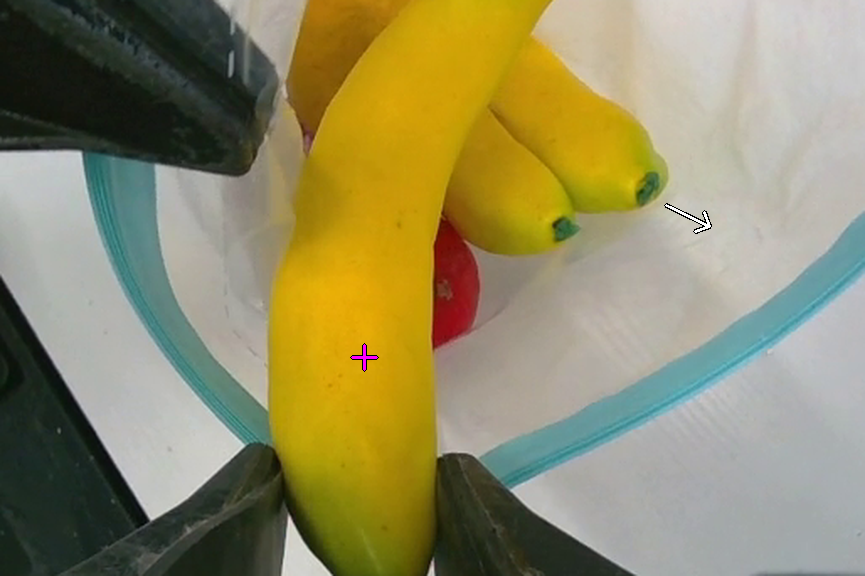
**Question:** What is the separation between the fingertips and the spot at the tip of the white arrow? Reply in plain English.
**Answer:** 22.4 cm away.

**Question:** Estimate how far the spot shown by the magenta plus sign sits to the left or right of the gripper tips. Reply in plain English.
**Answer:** Estimate: 0.1 cm right.

